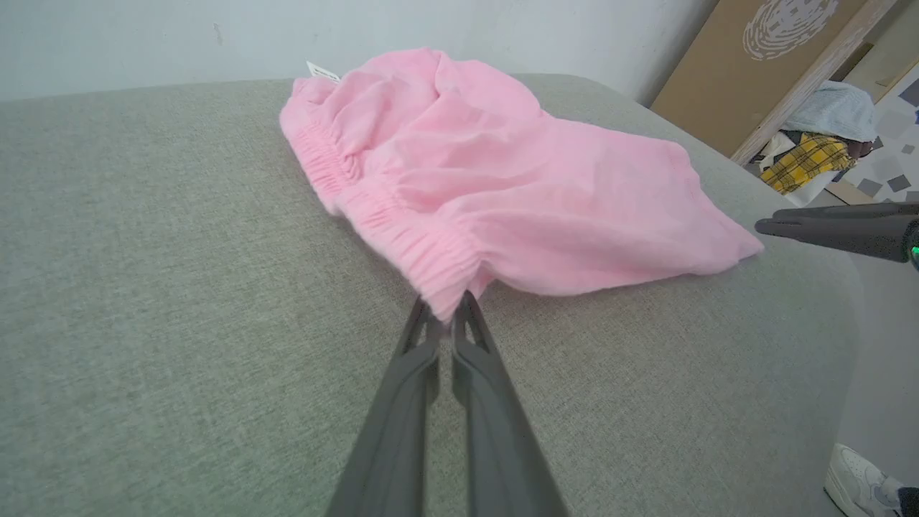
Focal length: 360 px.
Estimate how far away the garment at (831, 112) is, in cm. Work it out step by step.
Real size ≈ 13.3 cm
Edge pixels: (828, 135), (837, 82)
Size in pixels = √((837 − 828)² + (135 − 82)²) = 54 px
Depth = focal length × real size ÷ size in pixels = 360 × 13.3 ÷ 54 = 88.7 cm
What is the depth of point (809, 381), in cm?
21.2
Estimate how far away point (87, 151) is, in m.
0.180
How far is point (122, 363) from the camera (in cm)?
11.3
